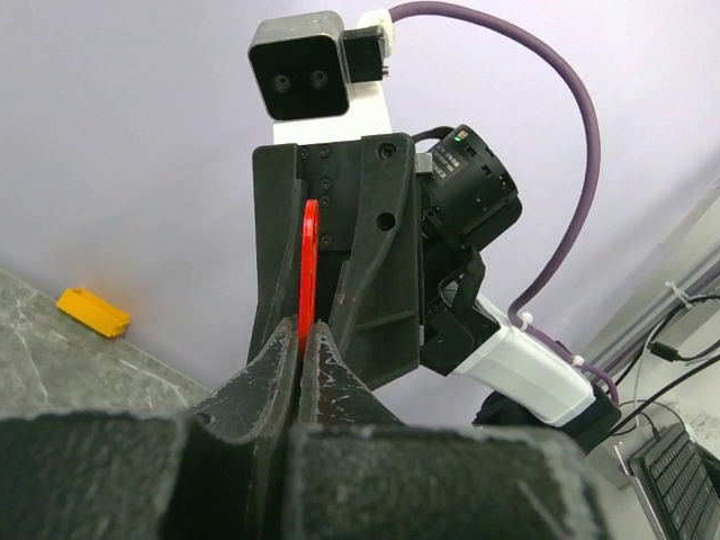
lens-to-point (296, 293) distance ... 18.5 cm
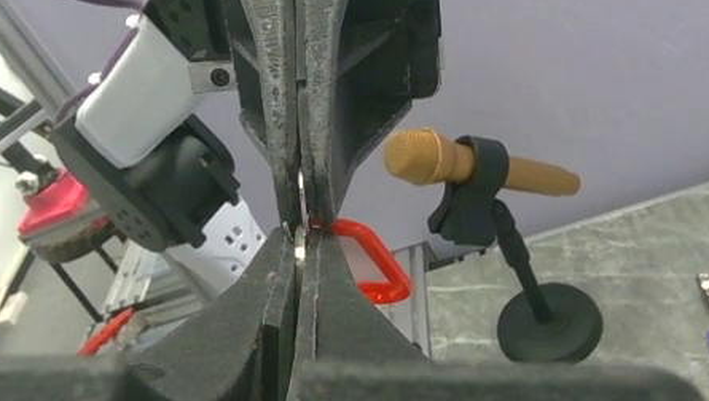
lens-to-point (617, 77) distance ... 77.7 cm
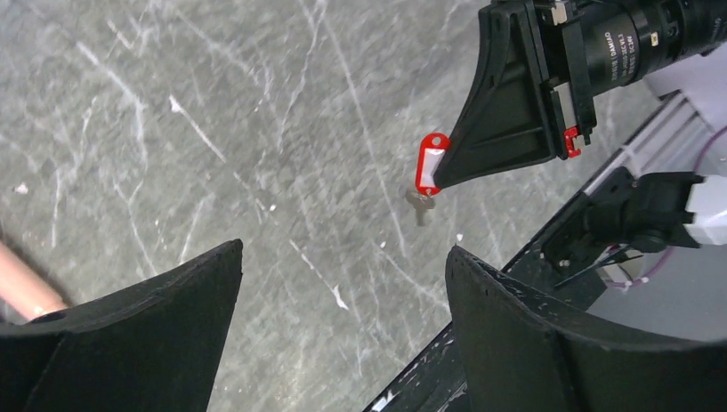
lens-to-point (647, 21) distance ... 21.5 cm
